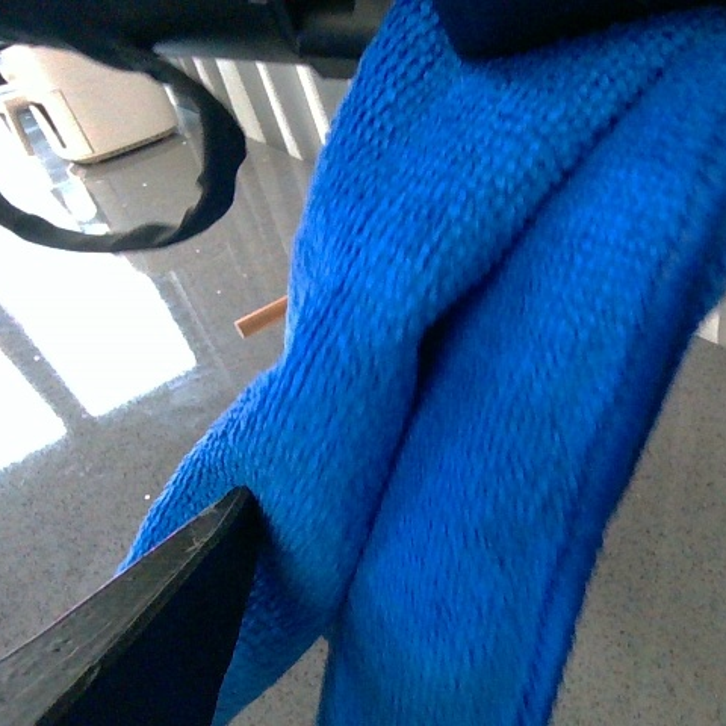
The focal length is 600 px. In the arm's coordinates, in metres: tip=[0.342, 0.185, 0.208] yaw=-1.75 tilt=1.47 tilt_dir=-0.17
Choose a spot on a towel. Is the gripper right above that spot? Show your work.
Towel: at (537, 333)
Where the gripper would land: (491, 505)
Gap right in the picture ≈ 0.009 m
Gap up in the picture ≈ -0.005 m (as if seen from straight overhead; perspective puts the point's pixel above the landing spot)
Picture right, in the arm's axes = (cos(yaw), sin(yaw)) = (cos(-1.75), sin(-1.75)) = (-0.178, -0.984)
Picture up, in the arm's axes = (-sin(yaw), cos(yaw)) = (0.984, -0.178)
Move = gap right · picture right + gap up · picture up = 0.009 · (-0.178, -0.984) + (-0.005) · (0.984, -0.178) = (-0.007, -0.008) m
Target = tip + move = (0.342, 0.185) + (-0.007, -0.008) = (0.335, 0.177) m
Distance to move = √((-0.007)² + (-0.008)²) = 0.011 m
Lined up (within 0.02 m)? 0.011 < 0.02, so yes
